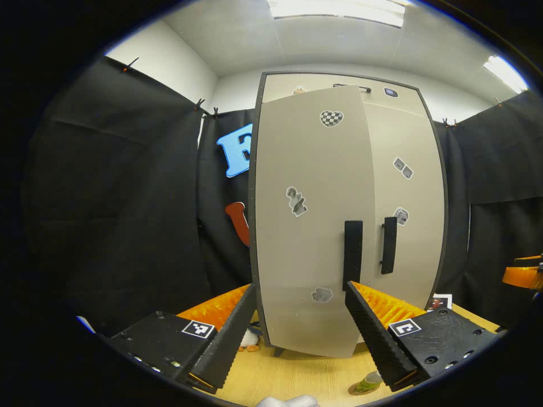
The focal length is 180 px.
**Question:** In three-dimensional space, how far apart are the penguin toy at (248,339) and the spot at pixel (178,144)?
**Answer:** 1091 mm

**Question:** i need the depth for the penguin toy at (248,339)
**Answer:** 519 mm

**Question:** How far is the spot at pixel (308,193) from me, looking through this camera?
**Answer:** 319 mm

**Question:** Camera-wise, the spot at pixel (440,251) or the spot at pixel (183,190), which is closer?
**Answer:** The spot at pixel (440,251)

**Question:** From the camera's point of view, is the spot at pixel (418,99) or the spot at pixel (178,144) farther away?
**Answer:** The spot at pixel (178,144)

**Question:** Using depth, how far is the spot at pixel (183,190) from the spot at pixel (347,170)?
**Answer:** 877 mm

